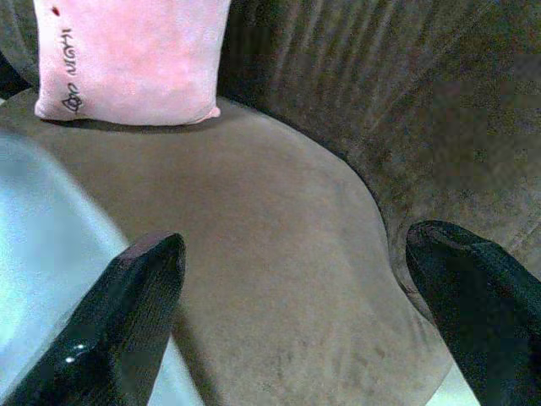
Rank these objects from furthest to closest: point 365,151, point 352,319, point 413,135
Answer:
1. point 365,151
2. point 413,135
3. point 352,319

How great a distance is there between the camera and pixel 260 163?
54.2cm

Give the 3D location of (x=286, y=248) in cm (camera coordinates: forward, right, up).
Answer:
(45.0, 2.2, -6.6)

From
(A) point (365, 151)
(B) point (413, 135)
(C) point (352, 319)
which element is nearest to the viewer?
(C) point (352, 319)

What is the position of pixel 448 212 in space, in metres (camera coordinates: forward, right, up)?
(0.403, 0.213, -0.018)

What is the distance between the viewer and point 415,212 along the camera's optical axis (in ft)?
1.49

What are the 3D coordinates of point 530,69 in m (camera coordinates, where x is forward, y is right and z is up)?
(0.375, 0.288, 0.141)

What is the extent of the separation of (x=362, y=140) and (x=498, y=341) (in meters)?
0.53

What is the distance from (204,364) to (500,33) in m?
0.51

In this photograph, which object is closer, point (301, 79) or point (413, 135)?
point (413, 135)

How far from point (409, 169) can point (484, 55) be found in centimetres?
16.3

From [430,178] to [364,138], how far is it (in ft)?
0.50

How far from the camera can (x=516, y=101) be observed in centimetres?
37.4

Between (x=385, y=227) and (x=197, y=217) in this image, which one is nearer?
(x=197, y=217)

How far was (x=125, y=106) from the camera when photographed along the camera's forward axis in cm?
50.1

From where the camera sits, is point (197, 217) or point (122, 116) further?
point (122, 116)

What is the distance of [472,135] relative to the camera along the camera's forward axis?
1.326 feet

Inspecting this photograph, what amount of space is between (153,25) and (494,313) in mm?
482

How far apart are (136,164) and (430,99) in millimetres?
417

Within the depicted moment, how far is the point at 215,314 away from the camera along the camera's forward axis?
38.1 centimetres

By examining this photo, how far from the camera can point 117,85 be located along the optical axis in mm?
479

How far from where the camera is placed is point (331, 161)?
1.965 ft

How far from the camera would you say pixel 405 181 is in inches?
19.12
